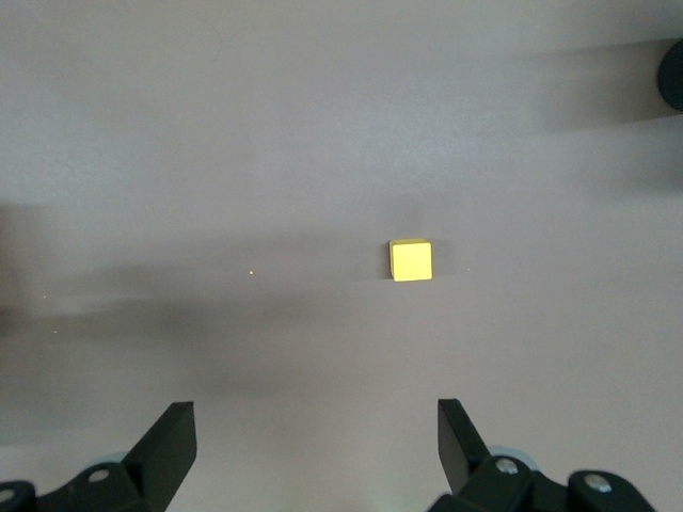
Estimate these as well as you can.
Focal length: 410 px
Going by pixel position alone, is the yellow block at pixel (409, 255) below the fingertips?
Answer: no
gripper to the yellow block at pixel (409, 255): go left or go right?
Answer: right
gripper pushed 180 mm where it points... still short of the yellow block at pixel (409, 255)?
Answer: yes
